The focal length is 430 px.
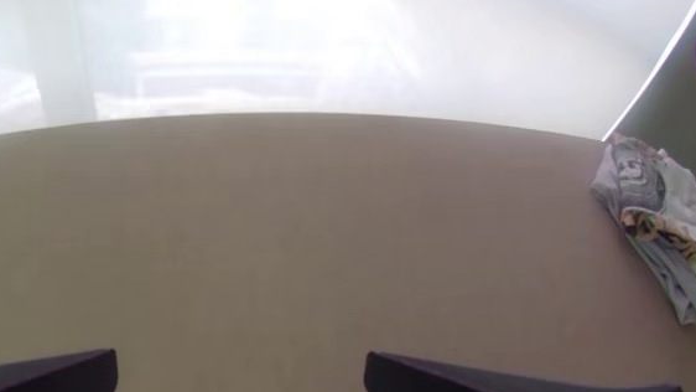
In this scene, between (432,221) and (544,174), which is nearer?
(432,221)

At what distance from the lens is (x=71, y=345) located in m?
0.244

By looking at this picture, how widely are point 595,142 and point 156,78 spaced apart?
2.480ft

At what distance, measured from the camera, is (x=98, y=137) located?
1.214 ft

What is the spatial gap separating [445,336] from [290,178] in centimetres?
20.3

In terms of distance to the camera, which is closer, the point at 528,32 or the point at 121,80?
the point at 121,80

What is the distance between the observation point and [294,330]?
12.27 inches

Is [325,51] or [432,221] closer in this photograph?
[432,221]

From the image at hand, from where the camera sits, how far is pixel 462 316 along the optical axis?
36.9 centimetres

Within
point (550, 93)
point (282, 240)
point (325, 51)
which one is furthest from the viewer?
point (550, 93)

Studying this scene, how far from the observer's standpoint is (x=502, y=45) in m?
0.742

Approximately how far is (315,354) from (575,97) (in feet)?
3.013

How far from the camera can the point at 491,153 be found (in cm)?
53.9

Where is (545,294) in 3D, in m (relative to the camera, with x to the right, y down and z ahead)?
(0.220, 0.096, 0.422)

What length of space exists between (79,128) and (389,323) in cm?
35.4

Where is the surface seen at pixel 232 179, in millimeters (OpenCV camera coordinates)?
(-106, -16, 384)

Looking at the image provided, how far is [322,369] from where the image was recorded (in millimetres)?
300

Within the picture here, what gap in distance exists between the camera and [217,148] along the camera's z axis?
403 mm

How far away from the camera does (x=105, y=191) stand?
334 mm

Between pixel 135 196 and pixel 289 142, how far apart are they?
0.166 metres

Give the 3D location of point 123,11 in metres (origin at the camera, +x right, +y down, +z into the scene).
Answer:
(-0.285, -0.263, 0.486)

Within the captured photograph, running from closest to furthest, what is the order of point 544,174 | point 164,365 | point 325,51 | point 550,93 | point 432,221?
1. point 164,365
2. point 432,221
3. point 544,174
4. point 325,51
5. point 550,93

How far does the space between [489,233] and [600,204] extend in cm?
27.2
